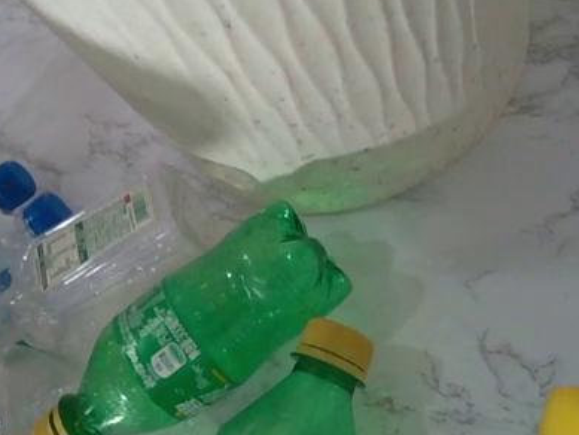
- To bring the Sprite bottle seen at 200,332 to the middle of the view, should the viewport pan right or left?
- Left
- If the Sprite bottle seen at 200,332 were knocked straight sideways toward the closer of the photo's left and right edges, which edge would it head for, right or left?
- Left
